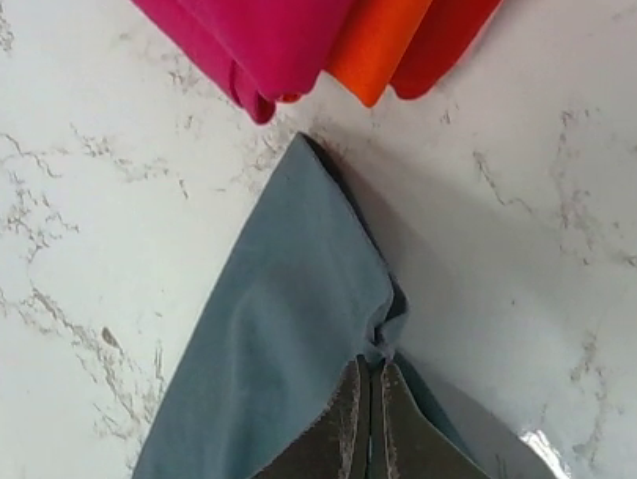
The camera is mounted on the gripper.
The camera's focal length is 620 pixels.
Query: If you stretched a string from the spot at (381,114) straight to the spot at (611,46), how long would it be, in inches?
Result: roughly 3.2 inches
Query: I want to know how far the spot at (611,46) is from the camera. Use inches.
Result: roughly 7.1 inches
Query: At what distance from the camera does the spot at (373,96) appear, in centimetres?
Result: roughly 17.0 centimetres
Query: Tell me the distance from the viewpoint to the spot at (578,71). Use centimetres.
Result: roughly 18.7 centimetres
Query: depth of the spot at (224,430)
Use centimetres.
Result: roughly 24.8 centimetres
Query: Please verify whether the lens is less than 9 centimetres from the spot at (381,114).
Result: nope
